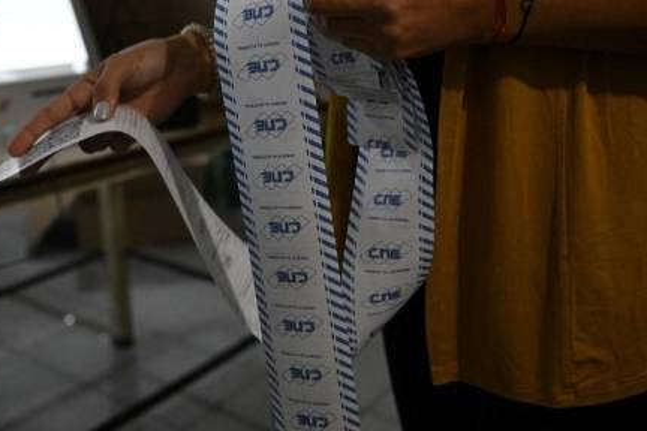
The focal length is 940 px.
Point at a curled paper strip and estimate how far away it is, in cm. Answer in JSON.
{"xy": [181, 190], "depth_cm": 75.1}
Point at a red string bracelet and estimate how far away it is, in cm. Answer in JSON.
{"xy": [499, 5], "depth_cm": 66.2}
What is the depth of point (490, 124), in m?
0.737
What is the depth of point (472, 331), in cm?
76.9
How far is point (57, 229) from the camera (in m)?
2.614
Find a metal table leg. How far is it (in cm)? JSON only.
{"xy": [116, 261], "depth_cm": 193.2}
